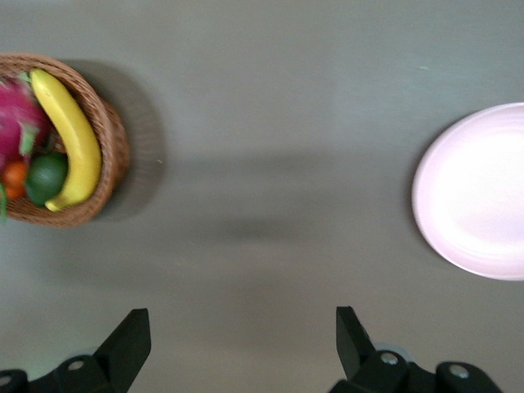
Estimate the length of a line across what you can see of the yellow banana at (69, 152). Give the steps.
Real size ≈ 16.8 cm
Edge pixels: (62, 84), (76, 204)
Size in pixels = √((76 - 62)² + (204 - 84)²) = 121 px
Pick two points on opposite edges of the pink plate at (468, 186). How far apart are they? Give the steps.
Real size ≈ 18.1 cm
Edge pixels: (468, 116), (468, 270)
Size in pixels = 270 - 116 = 154 px
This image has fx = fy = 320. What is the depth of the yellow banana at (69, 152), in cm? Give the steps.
Distance from the camera = focal length · real size / size in pixels = 320 · 16.8 / 121 = 44.4 cm
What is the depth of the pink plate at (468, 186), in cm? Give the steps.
Distance from the camera = focal length · real size / size in pixels = 320 · 18.1 / 154 = 37.6 cm
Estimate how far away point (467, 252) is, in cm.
37.8
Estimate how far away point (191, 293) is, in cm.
51.5
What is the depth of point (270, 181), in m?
0.438
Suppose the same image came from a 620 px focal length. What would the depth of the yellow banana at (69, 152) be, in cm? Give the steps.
Distance from the camera = focal length · real size / size in pixels = 620 · 16.8 / 121 = 86.1 cm
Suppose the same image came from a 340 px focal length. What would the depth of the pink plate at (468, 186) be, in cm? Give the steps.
Distance from the camera = focal length · real size / size in pixels = 340 · 18.1 / 154 = 40.0 cm
